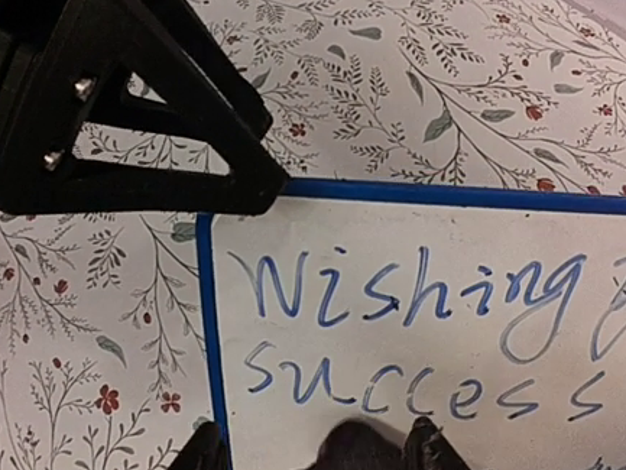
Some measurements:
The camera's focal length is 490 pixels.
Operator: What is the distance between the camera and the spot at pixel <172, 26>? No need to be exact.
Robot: 16cm.
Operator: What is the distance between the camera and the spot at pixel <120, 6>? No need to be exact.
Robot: 9cm.
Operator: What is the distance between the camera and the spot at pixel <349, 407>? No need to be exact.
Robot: 19cm.
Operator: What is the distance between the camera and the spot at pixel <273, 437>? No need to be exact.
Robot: 20cm.
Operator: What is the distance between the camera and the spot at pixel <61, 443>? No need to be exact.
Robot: 29cm.
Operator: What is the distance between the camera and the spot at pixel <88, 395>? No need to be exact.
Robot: 30cm.
